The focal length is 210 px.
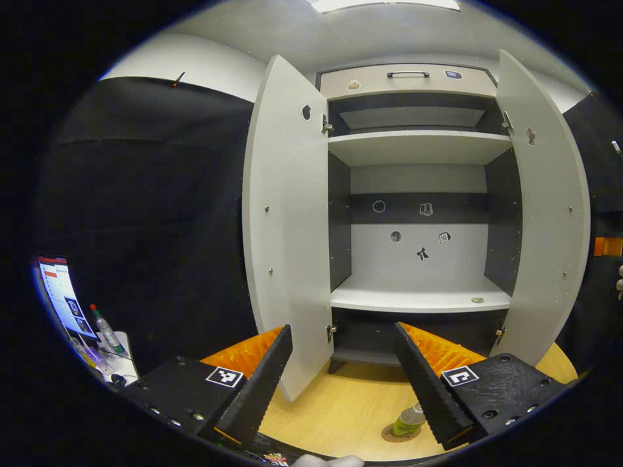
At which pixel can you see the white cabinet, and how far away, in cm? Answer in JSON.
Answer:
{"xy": [419, 294], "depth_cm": 46.9}

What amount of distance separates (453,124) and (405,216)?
0.416 metres

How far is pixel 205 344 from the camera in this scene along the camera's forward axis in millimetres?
810

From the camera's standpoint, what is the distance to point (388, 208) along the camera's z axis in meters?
0.655

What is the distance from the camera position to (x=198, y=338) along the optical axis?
0.791 metres

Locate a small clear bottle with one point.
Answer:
(409, 417)

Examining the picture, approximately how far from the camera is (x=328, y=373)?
534mm

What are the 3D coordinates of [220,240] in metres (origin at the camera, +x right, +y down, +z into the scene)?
(-0.434, 0.037, 0.934)

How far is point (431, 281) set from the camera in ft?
1.840

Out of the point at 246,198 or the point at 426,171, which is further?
the point at 426,171

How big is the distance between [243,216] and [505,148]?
0.592m

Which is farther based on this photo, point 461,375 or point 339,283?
point 339,283

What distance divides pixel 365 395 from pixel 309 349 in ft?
0.922

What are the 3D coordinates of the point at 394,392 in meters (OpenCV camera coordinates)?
(0.205, 0.514, 0.388)

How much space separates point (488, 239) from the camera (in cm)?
49.9

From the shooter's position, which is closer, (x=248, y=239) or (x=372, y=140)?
(x=248, y=239)

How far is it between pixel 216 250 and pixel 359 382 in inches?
33.09

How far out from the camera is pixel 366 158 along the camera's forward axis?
1.898ft

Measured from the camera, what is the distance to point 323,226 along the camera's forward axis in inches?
17.76
